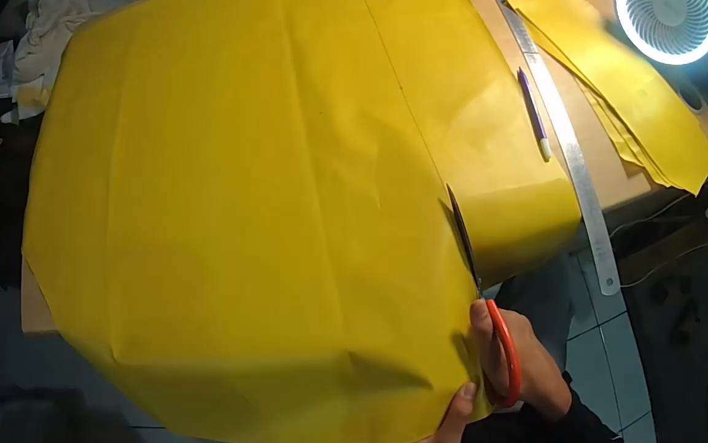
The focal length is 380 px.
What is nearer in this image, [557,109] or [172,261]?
[172,261]

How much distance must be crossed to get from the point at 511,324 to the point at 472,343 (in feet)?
0.131

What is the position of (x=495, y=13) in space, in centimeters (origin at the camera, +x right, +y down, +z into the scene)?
(21.0, -30.4, 46.9)

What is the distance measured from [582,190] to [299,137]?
326 millimetres

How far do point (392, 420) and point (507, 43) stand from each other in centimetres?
47.4

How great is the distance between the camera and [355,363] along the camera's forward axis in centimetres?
30.0

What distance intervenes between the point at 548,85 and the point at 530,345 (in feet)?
1.074

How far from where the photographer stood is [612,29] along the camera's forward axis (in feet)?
1.460

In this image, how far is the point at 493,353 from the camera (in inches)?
11.47

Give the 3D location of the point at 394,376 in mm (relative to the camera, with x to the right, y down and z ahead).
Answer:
(32, 128, 292)

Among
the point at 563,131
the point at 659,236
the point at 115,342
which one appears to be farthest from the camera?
the point at 659,236

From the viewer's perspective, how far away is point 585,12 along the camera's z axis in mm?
457

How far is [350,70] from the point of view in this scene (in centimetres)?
43.7

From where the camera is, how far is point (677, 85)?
1.346ft

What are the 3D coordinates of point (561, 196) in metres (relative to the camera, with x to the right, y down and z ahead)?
(0.224, -0.023, 0.364)

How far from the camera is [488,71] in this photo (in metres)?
0.429

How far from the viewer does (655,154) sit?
37.2cm

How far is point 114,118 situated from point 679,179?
0.767 metres

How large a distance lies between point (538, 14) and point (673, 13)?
23.2 cm

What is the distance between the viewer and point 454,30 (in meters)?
0.454

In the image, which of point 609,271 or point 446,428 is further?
point 609,271

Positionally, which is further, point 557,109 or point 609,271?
point 557,109

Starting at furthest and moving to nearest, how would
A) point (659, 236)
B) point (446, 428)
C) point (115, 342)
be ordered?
point (659, 236) > point (115, 342) > point (446, 428)
